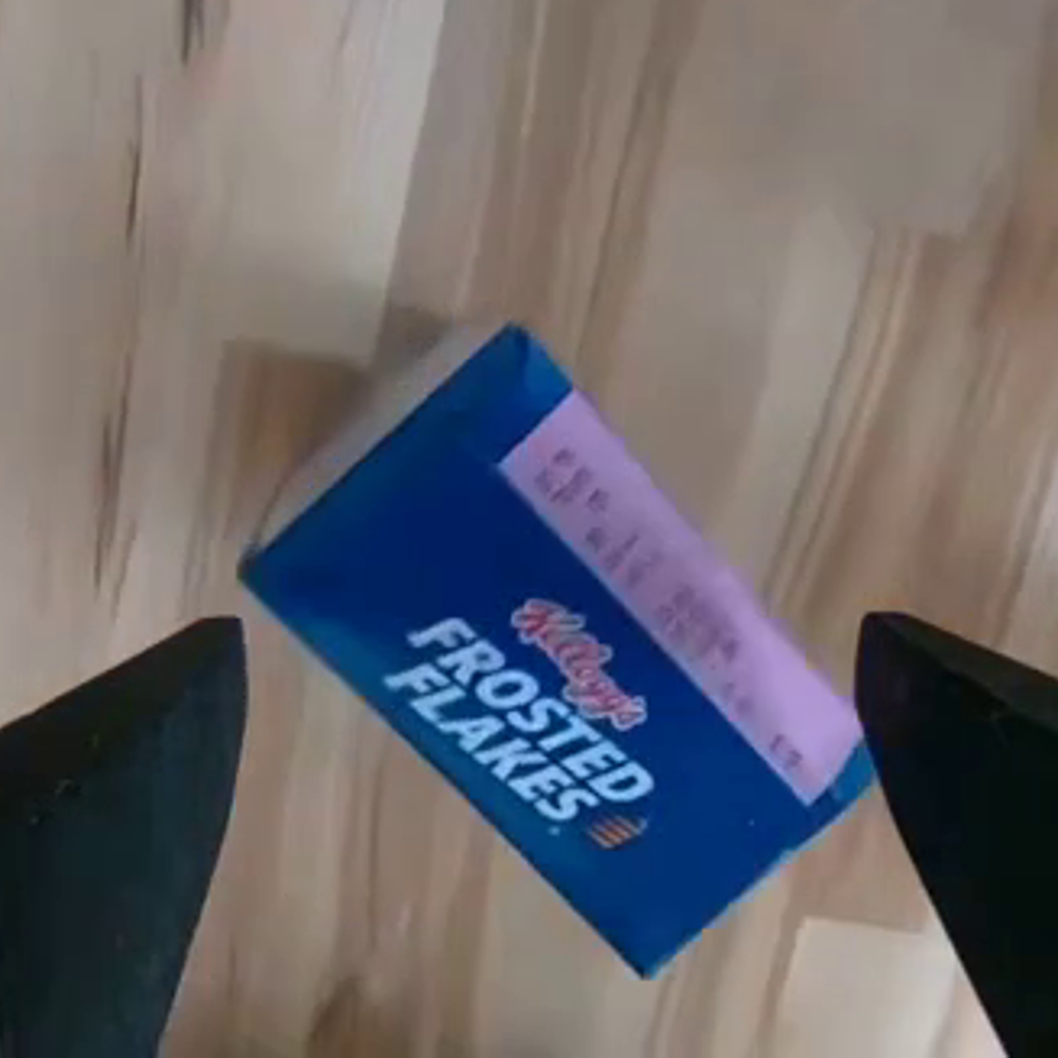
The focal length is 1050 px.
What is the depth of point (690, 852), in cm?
12.1
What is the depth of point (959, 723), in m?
0.09
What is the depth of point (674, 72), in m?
0.23
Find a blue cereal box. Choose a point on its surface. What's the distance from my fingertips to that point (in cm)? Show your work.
Where the fingertips would meet: at (566, 655), depth ≈ 10.9 cm
Blue cereal box: at (483, 567), depth ≈ 11.4 cm
Forward = object depth - fingertip depth = 11.4 - 10.9 = 0.5 cm
Right of the fingertips ≈ -0.8 cm
Down from the fingertips ≈ -0.9 cm
Distance = sqrt(forward^2 + right^2 + down^2) = sqrt(0.5^2 + (-0.8)^2 + (-0.9)^2) = 1.3 cm
